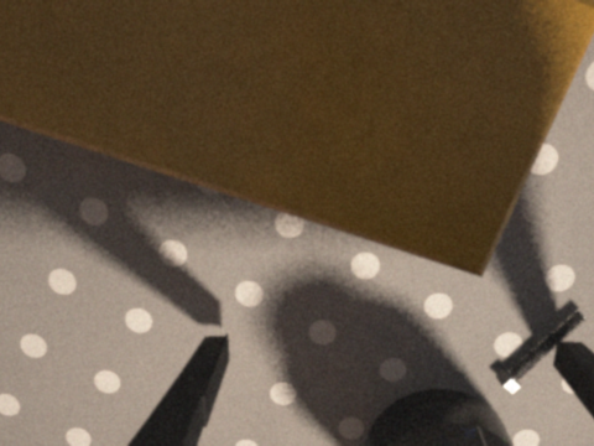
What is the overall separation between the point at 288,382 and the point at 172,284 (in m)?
0.045

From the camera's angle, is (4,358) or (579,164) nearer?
(579,164)

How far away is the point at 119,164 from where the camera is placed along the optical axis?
13.1cm

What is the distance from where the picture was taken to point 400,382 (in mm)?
143

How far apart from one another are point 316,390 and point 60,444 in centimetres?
8.5

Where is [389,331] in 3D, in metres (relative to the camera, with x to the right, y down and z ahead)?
(0.027, 0.031, 0.139)

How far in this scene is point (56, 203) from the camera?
136 mm

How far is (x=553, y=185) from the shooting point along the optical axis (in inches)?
4.85

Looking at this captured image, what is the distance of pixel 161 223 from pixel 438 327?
8.3cm

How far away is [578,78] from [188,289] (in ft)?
0.381

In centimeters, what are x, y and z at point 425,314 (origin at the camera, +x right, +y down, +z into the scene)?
(3.6, 2.6, 13.6)

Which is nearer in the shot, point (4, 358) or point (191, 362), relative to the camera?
point (191, 362)

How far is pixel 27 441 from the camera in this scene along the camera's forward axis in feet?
0.524

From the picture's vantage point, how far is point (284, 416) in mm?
150

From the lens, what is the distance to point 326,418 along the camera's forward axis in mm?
149

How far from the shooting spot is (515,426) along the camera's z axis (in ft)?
0.474
